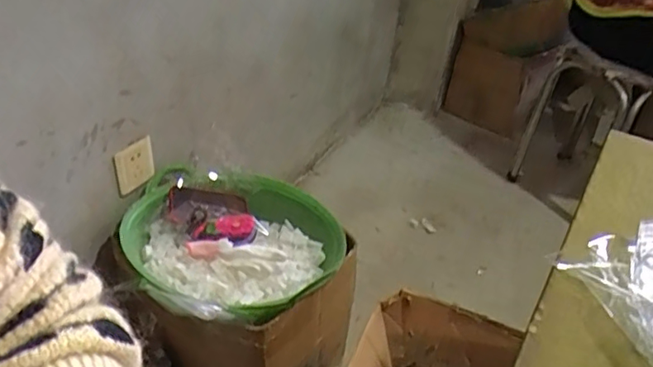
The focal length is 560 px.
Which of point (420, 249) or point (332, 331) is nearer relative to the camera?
point (332, 331)

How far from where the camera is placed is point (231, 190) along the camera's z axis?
1.186 meters

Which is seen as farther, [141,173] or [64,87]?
[141,173]

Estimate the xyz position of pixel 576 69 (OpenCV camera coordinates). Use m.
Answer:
(0.716, -0.326, 1.601)

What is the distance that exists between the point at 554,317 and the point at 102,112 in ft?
2.595

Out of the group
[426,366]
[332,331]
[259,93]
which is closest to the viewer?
[426,366]

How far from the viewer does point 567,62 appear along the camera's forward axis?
5.201 ft

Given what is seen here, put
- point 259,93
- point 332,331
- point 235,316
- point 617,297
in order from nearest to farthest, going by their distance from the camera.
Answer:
1. point 617,297
2. point 235,316
3. point 332,331
4. point 259,93

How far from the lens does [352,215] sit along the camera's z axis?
1.613 meters

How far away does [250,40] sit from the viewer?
4.307 ft

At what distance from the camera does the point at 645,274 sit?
1.268 feet

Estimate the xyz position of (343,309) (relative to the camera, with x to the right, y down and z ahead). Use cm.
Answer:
(3.4, 25.2, 111.8)

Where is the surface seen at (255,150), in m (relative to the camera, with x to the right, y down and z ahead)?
(-0.198, -0.090, 1.545)

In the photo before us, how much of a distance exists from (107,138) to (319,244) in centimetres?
43.3

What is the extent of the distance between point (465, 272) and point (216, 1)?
0.924m

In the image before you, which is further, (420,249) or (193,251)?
(420,249)

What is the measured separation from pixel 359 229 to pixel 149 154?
69.8 centimetres

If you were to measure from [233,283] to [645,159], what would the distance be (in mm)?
633

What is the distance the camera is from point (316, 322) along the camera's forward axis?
98.3 centimetres

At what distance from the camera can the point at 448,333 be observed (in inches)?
36.85

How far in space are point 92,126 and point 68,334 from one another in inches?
28.04

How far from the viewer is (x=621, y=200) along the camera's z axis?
0.535m

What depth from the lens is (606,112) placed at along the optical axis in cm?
183.5
